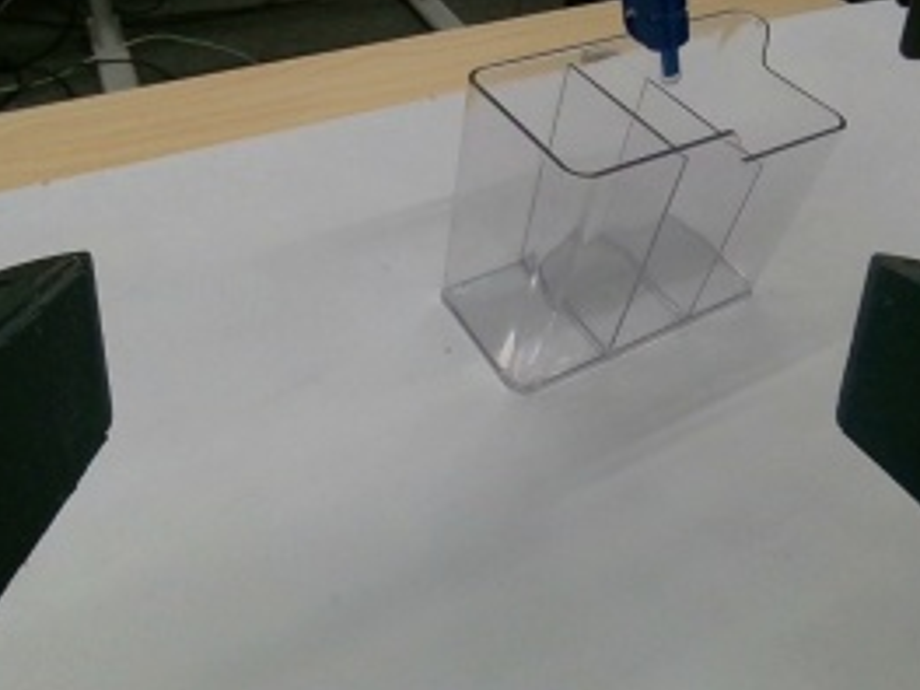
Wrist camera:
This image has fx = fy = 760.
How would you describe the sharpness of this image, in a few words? Slightly soft and low in resolution.
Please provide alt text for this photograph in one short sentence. A clear plastic container with dividers stands on a white surface between two dark gripper fingers.
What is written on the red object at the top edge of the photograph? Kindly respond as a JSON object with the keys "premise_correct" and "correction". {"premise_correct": false, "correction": "The object at the top edge is blue rather than red, and no writing is legible on it."}
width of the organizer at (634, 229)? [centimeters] 14.6 cm.
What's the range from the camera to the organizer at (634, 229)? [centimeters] 23.6 cm.
